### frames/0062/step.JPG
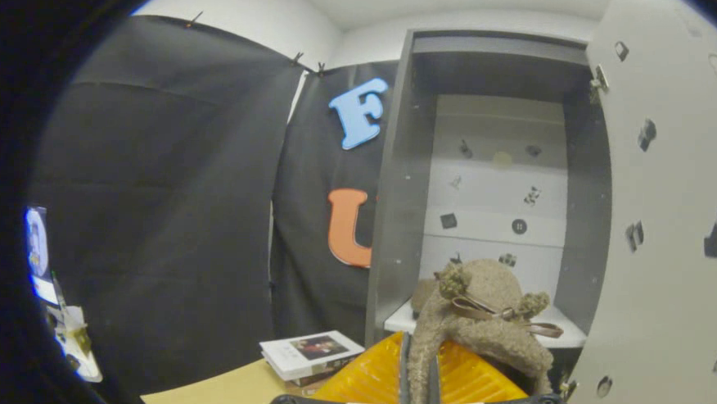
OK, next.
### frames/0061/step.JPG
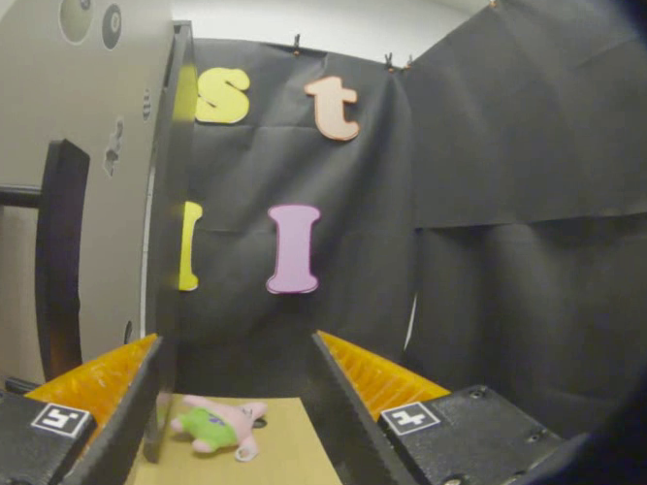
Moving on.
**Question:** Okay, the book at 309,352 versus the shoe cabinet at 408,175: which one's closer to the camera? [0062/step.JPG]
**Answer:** the shoe cabinet

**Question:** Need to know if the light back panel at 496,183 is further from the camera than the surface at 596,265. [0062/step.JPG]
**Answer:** yes

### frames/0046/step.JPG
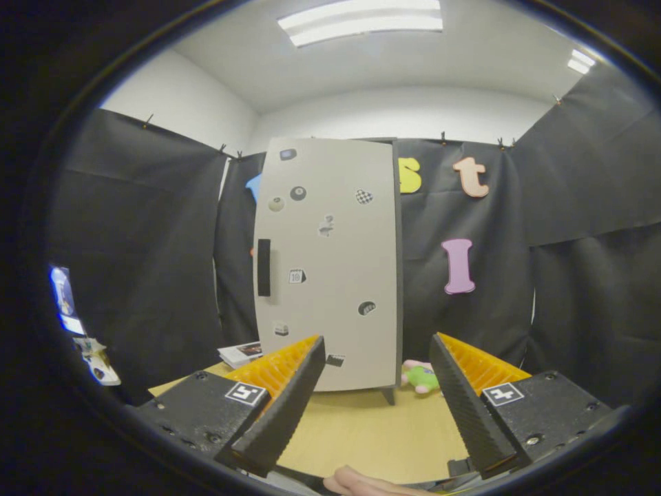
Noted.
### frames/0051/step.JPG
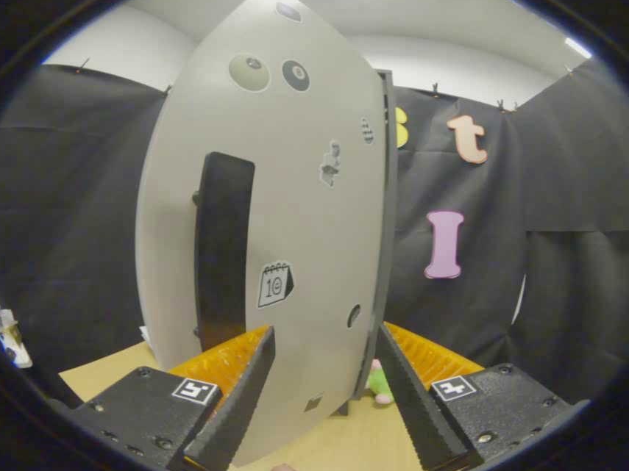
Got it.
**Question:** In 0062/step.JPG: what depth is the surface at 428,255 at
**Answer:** about 0.615 metres

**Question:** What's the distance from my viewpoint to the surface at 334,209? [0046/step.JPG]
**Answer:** about 0.577 metres

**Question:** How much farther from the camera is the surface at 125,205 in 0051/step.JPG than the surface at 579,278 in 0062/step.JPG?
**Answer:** 0.555 metres

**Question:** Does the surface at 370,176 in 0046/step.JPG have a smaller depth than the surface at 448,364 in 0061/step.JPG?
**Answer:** yes

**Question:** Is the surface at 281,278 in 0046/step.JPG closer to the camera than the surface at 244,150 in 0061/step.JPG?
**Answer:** yes

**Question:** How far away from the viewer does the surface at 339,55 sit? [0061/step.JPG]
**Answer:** about 1.090 metres

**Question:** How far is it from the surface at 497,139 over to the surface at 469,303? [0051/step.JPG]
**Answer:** about 0.910 metres

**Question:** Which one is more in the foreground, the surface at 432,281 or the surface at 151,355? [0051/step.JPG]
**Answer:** the surface at 151,355

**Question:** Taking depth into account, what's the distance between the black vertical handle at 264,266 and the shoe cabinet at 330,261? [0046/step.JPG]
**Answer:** about 0.165 metres

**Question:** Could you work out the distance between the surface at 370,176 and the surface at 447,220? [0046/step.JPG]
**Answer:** about 0.683 metres

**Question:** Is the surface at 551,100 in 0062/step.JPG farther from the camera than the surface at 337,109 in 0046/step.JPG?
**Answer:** no

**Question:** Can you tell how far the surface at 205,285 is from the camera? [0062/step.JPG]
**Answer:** about 0.868 metres

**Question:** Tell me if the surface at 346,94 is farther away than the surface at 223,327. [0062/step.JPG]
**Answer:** yes

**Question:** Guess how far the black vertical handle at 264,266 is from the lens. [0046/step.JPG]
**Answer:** about 0.536 metres

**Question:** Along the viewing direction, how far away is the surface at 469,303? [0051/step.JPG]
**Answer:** about 0.850 metres

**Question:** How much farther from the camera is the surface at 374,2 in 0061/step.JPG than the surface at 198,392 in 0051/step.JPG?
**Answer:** 1.306 metres

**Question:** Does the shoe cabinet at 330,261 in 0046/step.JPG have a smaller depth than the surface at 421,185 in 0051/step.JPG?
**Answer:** yes

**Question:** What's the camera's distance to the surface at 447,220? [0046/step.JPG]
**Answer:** about 1.057 metres

